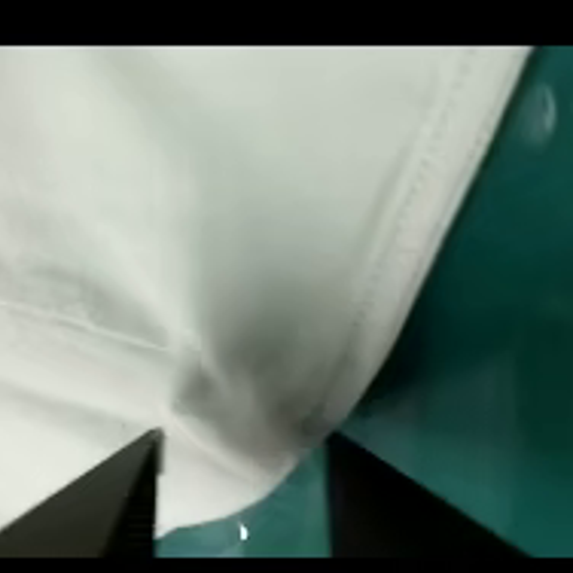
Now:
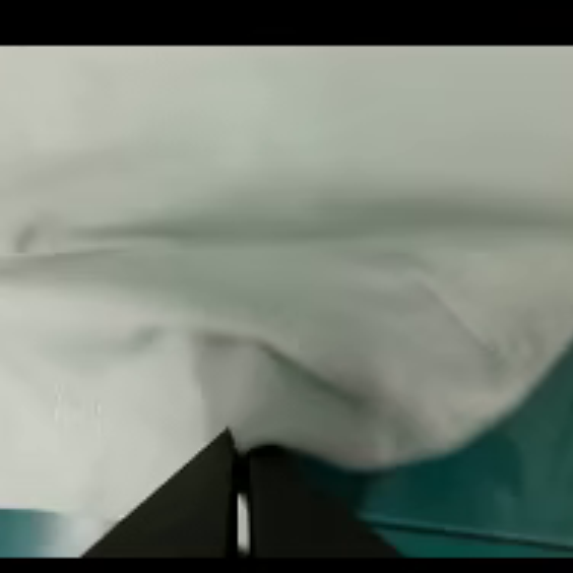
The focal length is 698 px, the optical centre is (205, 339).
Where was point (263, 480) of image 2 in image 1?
on the gripper
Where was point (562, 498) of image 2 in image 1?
out of view
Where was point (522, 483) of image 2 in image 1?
out of view
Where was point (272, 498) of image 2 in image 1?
on the gripper
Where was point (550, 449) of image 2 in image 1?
out of view
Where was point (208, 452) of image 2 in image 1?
on the gripper
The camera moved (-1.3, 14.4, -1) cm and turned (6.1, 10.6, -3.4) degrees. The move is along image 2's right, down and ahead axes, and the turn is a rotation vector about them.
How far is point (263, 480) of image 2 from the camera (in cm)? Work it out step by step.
Same point in image 1: it moves with the camera, so can't triangulate
Depth by eye ~ 13.4 cm
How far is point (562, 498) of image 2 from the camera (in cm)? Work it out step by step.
Same point in image 1: out of view, so can't triangulate
Depth by eye ~ 24.4 cm
